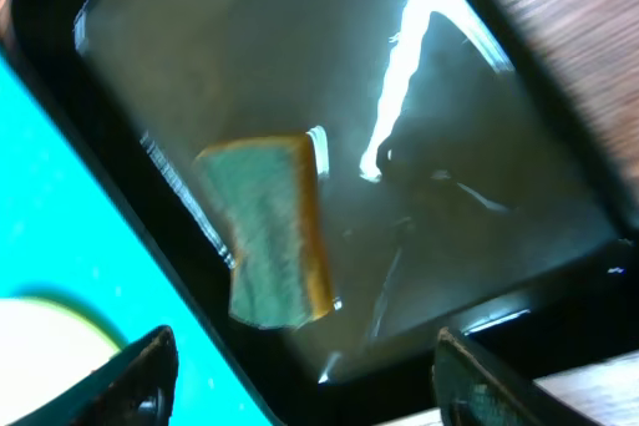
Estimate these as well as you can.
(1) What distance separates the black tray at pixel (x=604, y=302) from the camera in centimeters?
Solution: 16.3 centimeters
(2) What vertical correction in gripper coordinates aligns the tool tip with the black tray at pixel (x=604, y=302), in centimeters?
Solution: 3.5 centimeters down
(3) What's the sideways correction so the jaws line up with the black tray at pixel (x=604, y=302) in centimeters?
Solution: 12.3 centimeters to the right
